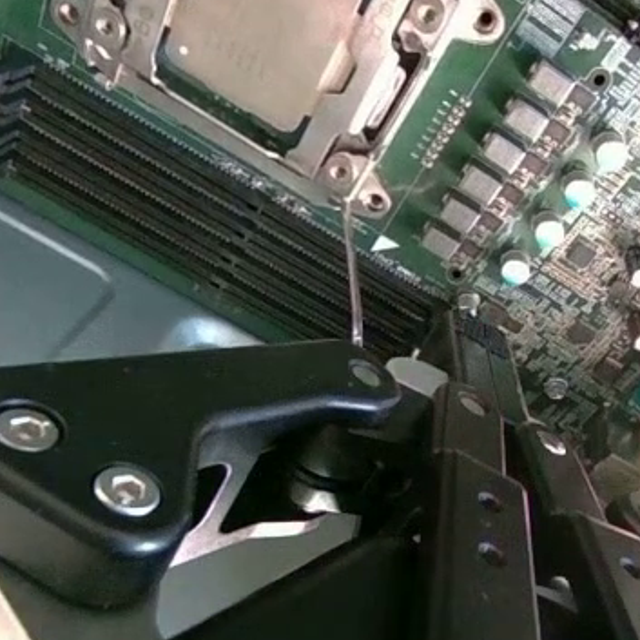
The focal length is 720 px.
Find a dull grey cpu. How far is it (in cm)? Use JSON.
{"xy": [263, 33], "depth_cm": 17.7}
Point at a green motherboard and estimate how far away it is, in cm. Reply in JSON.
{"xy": [624, 64], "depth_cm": 17.8}
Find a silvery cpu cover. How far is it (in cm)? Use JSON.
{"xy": [392, 84], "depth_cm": 18.2}
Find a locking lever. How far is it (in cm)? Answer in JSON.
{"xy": [354, 271], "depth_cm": 21.6}
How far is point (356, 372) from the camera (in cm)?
11.3
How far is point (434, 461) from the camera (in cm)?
10.2
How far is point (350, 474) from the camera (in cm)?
11.2
